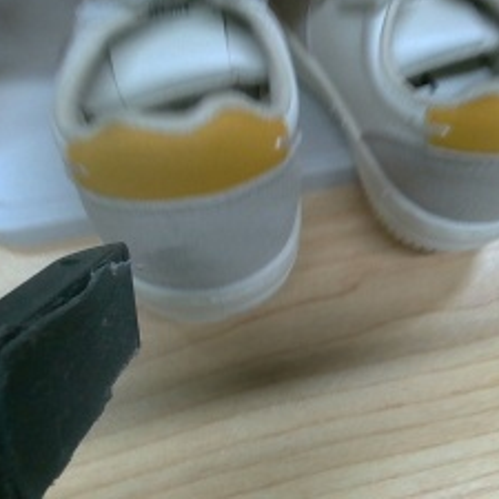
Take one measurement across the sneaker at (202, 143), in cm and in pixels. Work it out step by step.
True size ≈ 5.1 cm
Edges: (63, 146), (296, 141)
Size in the image = √((296 - 63)² + (146 - 141)²) = 233 px
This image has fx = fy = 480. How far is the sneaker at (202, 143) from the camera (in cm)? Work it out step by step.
Depth = focal length · true size / size in the image = 480 · 5.1 / 233 = 10.5 cm
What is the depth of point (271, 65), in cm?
13.6
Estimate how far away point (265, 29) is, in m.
0.14
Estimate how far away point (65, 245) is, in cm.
17.1
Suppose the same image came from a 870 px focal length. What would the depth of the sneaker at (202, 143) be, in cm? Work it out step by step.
Depth = focal length · true size / size in the image = 870 · 5.1 / 233 = 19.0 cm
